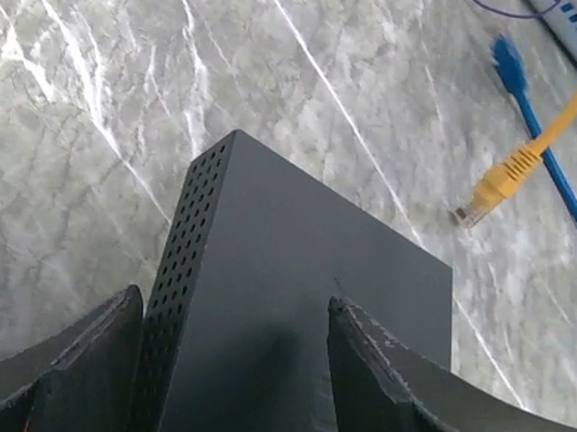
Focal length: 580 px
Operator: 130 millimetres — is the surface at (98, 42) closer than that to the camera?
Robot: no
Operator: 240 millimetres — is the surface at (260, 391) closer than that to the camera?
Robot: yes
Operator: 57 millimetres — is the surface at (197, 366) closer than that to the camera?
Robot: no
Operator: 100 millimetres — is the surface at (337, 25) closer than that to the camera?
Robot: no
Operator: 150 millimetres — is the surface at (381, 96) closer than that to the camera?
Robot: no
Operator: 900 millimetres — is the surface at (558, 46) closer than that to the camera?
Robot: yes
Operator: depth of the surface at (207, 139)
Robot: 189 millimetres
